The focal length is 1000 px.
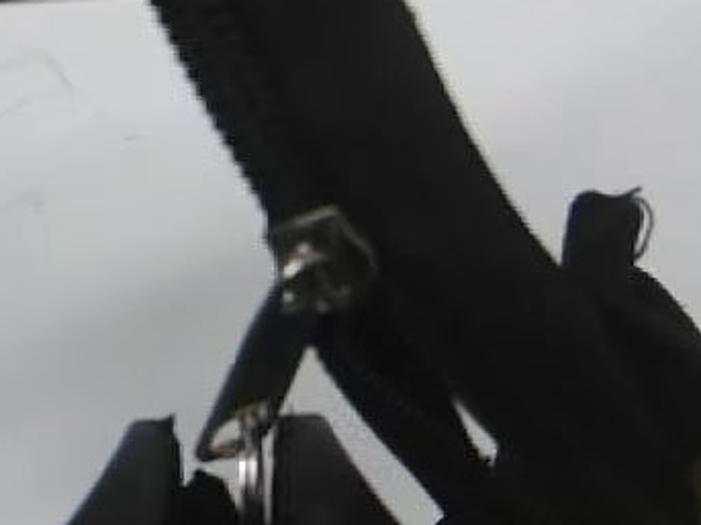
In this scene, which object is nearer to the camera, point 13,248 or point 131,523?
point 131,523

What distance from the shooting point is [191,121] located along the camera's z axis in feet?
1.279

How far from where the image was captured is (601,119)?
0.366 metres

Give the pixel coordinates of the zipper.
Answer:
(264, 393)

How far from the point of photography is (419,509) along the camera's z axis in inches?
11.79

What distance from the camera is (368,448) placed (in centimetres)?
31.0

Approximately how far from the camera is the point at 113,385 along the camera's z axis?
1.078ft

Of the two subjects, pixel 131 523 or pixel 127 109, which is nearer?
pixel 131 523

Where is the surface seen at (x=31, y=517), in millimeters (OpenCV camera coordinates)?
(-100, 80, 305)

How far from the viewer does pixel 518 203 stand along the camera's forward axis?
0.351 m

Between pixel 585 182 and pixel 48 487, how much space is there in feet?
0.673

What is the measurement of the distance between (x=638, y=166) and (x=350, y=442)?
13.7 cm

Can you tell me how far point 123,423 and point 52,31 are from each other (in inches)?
7.60

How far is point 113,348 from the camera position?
33.6cm

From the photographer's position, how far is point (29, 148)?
15.38 inches

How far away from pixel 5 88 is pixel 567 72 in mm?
224

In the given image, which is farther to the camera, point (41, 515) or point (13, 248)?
point (13, 248)

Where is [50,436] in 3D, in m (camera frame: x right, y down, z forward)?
(-0.099, 0.057, 0.320)
